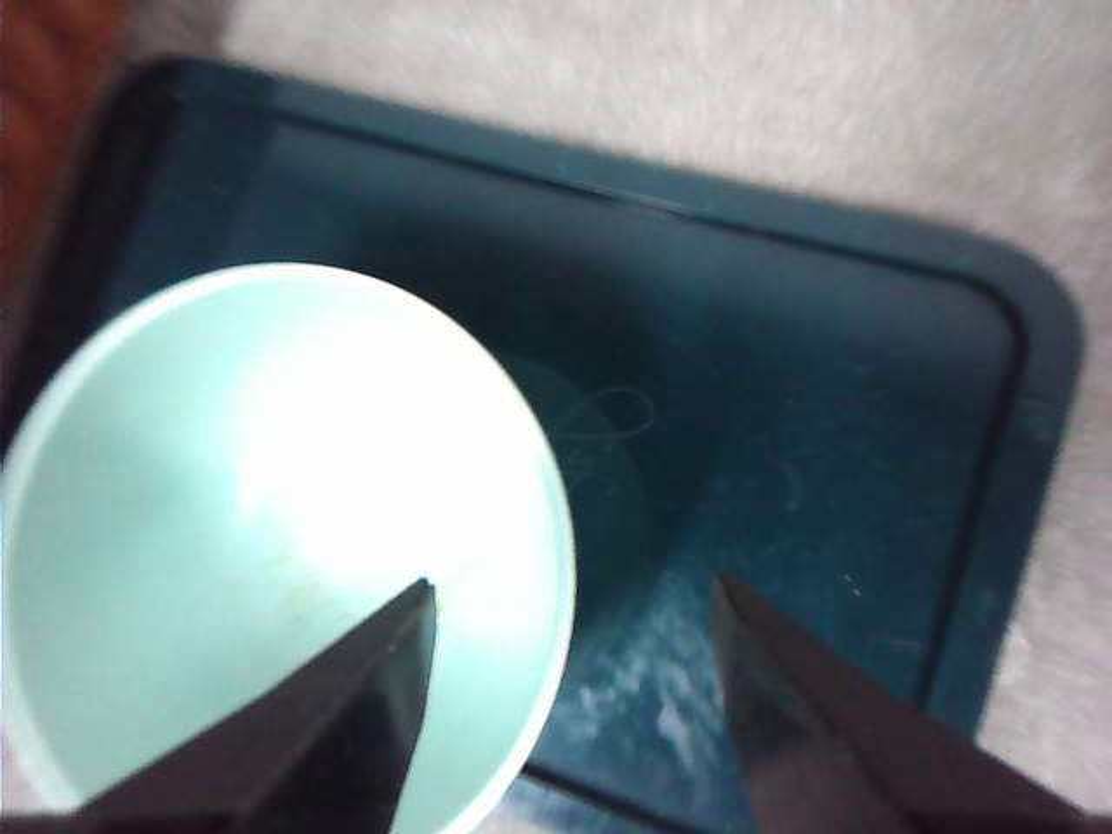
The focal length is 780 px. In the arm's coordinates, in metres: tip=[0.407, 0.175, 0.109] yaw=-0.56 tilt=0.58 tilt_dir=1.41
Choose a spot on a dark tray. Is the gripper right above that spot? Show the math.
Dark tray: pixel (801, 395)
Spot straight below the gripper: (640, 581)
Error right in the picture ≈ 0.039 m
Error up in the picture ≈ 0.045 m
Picture right, in the arm's axes = (cos(yaw), sin(yaw)) = (cos(-0.56), sin(-0.56)) = (0.847, -0.531)
Picture up, in the arm's axes = (-sin(yaw), cos(yaw)) = (0.531, 0.847)
Move = error right × picture right + error up × picture up = 0.039 × (0.847, -0.531) + 0.045 × (0.531, 0.847) = (0.057, 0.017) m
Target = tip + move = (0.407, 0.175) + (0.057, 0.017) = (0.464, 0.192) m
Length of the move = √(0.057² + 0.017²) = 0.059 m
Lined up (within 0.02 m)? 0.059 ≥ 0.02, so no
